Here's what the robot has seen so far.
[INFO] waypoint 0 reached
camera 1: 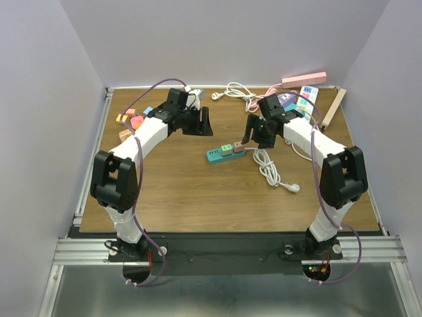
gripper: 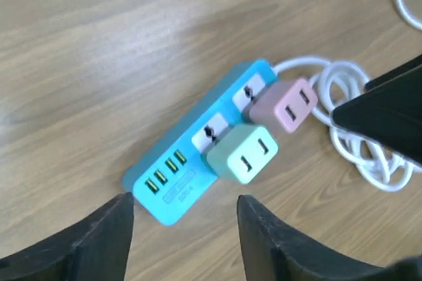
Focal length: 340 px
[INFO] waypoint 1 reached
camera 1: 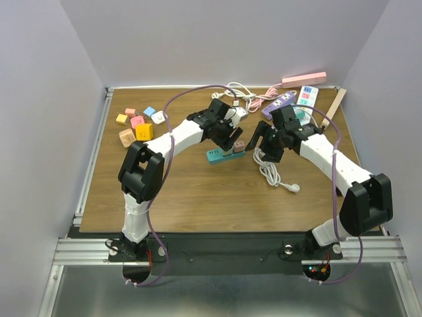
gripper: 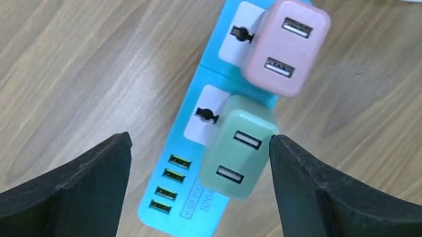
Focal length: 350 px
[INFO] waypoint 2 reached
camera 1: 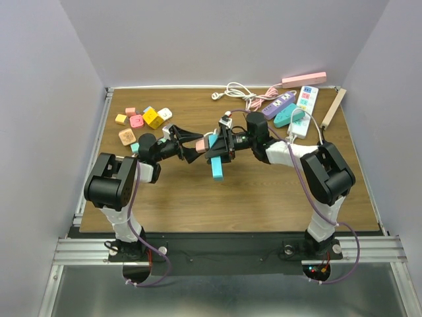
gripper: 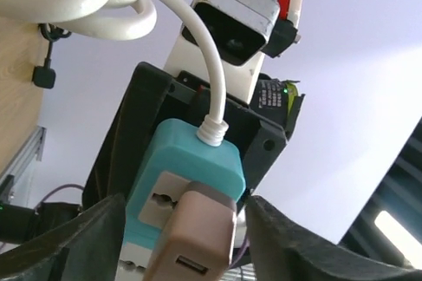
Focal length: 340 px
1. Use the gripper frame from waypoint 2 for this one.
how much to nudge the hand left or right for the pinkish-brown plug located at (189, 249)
For the pinkish-brown plug located at (189, 249): 0.1 inches right.
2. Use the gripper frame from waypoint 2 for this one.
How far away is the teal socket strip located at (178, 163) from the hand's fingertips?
0.8 inches.
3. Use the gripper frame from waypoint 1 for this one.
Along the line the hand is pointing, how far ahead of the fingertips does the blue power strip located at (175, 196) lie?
Something like 0.3 inches.
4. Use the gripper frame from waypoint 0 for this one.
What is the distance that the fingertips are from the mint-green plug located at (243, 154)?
Around 3.7 inches, I'd say.
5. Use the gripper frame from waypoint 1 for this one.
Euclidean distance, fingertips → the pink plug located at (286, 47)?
I'd put it at 2.1 inches.
